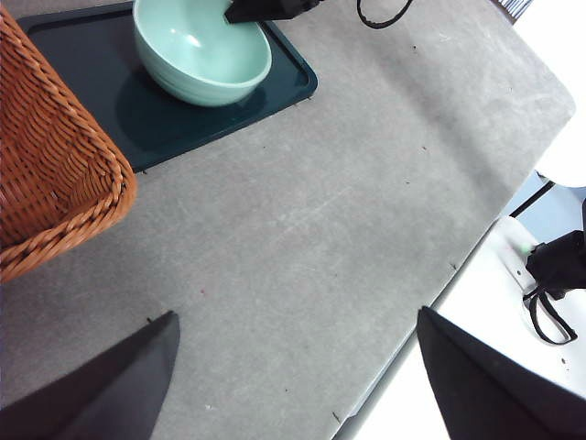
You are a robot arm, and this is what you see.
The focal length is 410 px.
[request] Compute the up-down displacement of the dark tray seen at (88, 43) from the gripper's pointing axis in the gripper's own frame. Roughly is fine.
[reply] Up by 9 centimetres
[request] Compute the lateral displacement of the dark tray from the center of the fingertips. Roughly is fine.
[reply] Left by 19 centimetres
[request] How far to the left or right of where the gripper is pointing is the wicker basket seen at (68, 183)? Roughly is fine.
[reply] Left by 16 centimetres
